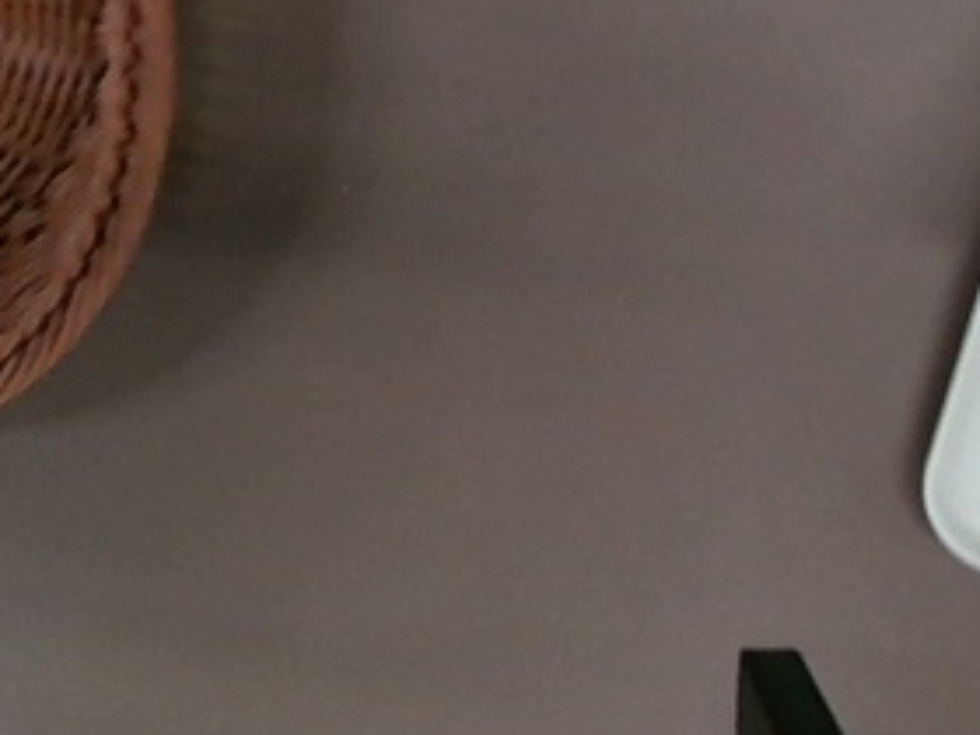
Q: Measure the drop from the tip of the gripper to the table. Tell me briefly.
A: To bring its tips level with the table, the hand must descend 25.1 cm.
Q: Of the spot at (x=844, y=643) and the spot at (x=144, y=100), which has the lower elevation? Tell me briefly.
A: Of the spot at (x=844, y=643) and the spot at (x=144, y=100), the spot at (x=844, y=643) is lower.
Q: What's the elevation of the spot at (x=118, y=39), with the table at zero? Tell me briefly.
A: Measured up from the table, the spot at (x=118, y=39) is at 5.3 cm.
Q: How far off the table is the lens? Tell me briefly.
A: The camera is 38.8 cm above the table.
